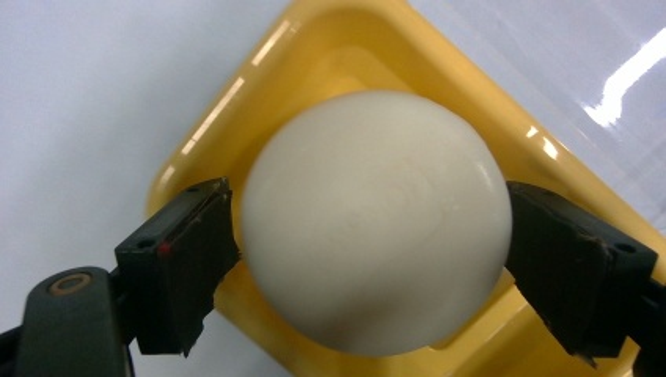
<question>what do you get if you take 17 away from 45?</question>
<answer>taking 17 away from 45 leaves 28.</answer>
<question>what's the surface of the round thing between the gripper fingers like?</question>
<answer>it looks mostly smooth, with some faint brownish marks on it.</answer>
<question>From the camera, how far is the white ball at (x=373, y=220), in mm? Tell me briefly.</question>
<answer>Approximately 70 millimeters.</answer>
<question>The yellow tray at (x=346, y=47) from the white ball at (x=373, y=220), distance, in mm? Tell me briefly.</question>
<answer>That's roughly 55 millimeters.</answer>
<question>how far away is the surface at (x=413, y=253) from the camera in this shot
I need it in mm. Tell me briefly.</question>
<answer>About 70 millimeters from the camera.</answer>
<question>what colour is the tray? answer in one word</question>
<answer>yellow</answer>
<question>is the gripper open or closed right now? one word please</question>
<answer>open</answer>
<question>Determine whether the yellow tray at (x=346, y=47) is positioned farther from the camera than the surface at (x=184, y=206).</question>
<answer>Yes</answer>
